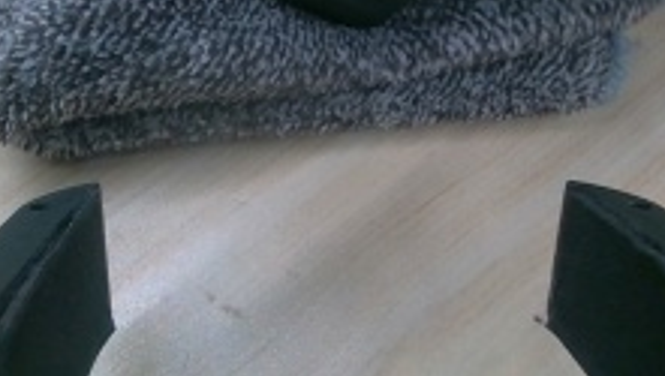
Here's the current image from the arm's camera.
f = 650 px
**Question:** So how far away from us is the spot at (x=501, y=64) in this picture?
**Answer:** 0.146 m

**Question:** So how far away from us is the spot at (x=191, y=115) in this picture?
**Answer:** 0.130 m

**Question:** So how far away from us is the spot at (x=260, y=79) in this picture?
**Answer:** 0.122 m

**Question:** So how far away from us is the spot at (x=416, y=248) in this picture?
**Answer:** 0.140 m

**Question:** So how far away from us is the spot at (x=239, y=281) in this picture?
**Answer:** 0.130 m

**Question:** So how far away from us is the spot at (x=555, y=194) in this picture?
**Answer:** 0.152 m

